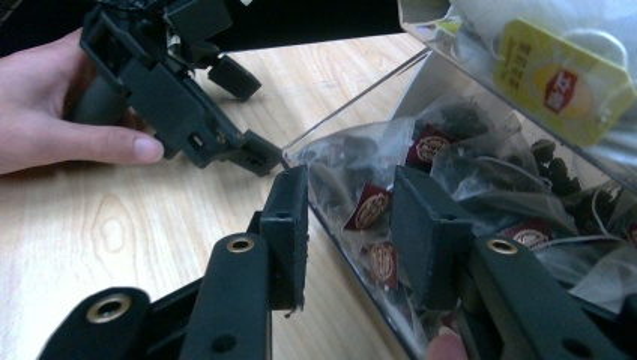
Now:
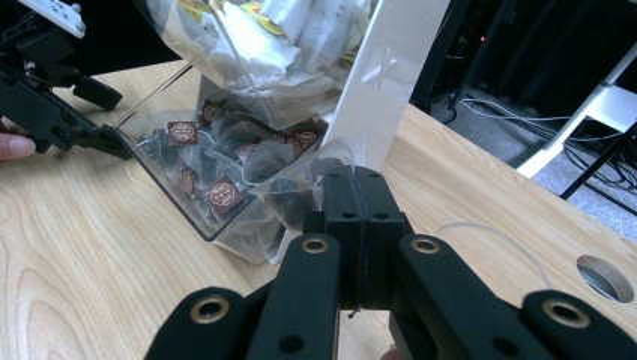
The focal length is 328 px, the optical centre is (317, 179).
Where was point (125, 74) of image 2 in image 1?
[260, 54]
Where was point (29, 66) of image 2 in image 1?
[173, 42]
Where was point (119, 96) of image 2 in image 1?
[258, 85]
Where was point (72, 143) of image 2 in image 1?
[212, 158]
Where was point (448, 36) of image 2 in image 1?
hidden
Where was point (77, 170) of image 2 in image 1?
[203, 183]
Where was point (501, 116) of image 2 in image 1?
out of view
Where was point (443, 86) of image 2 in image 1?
hidden
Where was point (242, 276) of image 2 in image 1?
out of view
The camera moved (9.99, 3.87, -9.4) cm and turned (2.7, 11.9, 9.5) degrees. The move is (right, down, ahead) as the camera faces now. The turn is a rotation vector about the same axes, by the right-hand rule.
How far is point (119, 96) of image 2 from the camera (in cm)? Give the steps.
In image 1: (258, 85)
Lens distortion: small
Corrected for the turn = (258, 85) rotated by (-2.7, -11.9, -9.5) degrees = (171, 113)
Parallax in x = 171 - 119 = 52 px
Pixels from centre = 171 - 317 = -146 px
Depth = (focal length * move right - pixels from centre * move ahead) / parallax = (328 * 9.99 - (-146) * (-9.4)) / 52 = (3276.72 - 1372.4) / 52 = 1904.32 / 52 = 36.6 cm
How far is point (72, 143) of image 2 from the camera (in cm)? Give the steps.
In image 1: (212, 158)
Lens distortion: small
Corrected for the turn = (212, 158) rotated by (-2.7, -11.9, -9.5) degrees = (130, 198)
Parallax in x = 130 - 72 = 58 px
Pixels from centre = 130 - 317 = -187 px
Depth = (focal length * move right - pixels from centre * move ahead) / parallax = (328 * 9.99 - (-187) * (-9.4)) / 58 = (3276.72 - 1757.8) / 58 = 1518.92 / 58 = 26.2 cm
